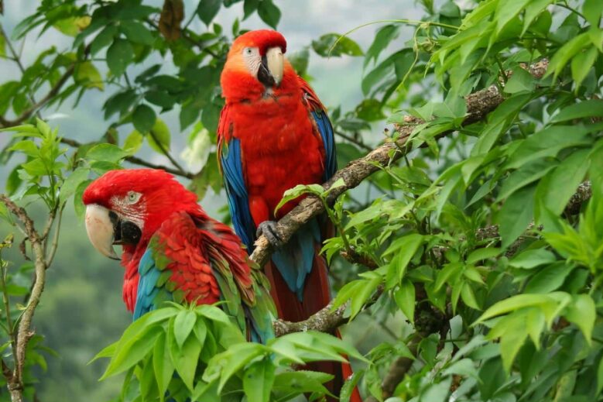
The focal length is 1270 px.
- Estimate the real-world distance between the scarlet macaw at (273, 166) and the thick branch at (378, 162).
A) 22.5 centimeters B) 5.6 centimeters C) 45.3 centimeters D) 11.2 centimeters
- C)
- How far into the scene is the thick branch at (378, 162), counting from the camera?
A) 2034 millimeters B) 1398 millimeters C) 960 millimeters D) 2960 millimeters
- A)
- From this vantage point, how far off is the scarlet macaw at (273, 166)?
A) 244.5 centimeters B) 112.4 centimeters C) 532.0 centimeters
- A)
